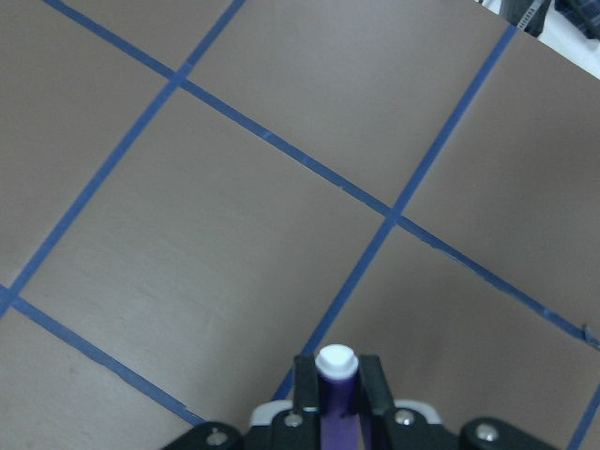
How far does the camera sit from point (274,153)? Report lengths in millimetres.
403 millimetres.
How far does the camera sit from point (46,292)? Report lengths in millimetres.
369 millimetres.
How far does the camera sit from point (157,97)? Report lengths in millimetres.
403 millimetres.
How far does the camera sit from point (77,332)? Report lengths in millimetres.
366 millimetres.
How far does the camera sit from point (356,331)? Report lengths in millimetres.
384 millimetres.
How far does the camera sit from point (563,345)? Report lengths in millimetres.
397 millimetres.
